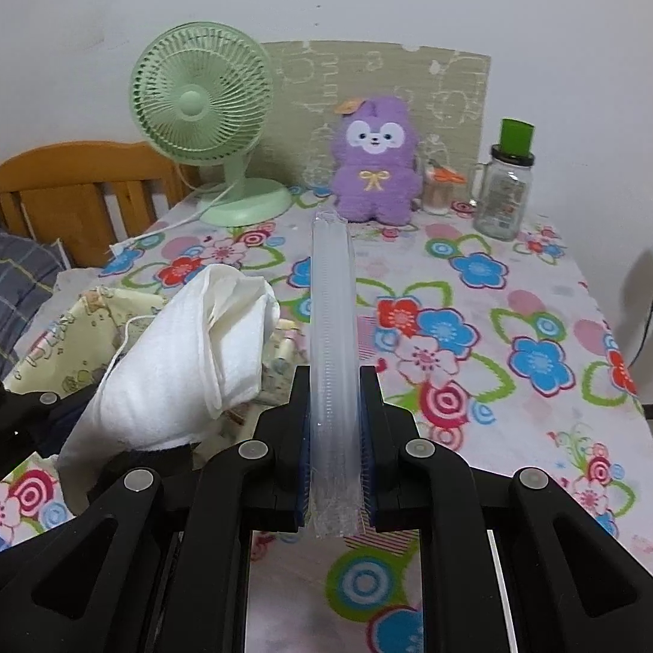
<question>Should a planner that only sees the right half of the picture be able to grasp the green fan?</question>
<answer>no</answer>
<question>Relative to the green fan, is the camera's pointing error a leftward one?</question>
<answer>no</answer>
